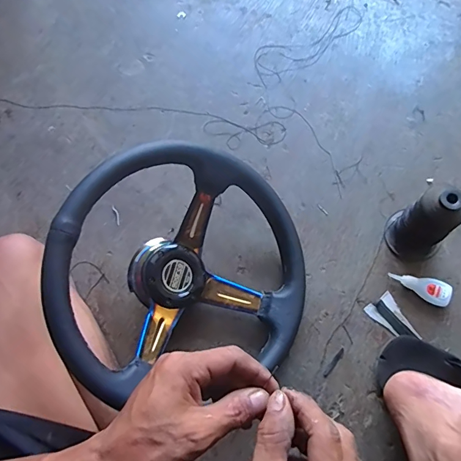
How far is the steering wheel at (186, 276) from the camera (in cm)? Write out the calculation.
Edges: (123, 152), (121, 409)
True span ≈ 34.5 cm
Span in pixels = √((123 - 121)² + (409 - 152)²) = 257 px
Focal length ≈ 420 px
Distance = focal length × true span / span in pixels = 420 × 34.5 / 257 = 56.4 cm
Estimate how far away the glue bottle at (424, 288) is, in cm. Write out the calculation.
Edges: (387, 274), (451, 298)
True span ≈ 9.7 cm
Span in pixels = √((451 - 387)² + (298 - 274)²) = 68 px
Distance = focal length × true span / span in pixels = 420 × 9.7 / 68 = 59.9 cm
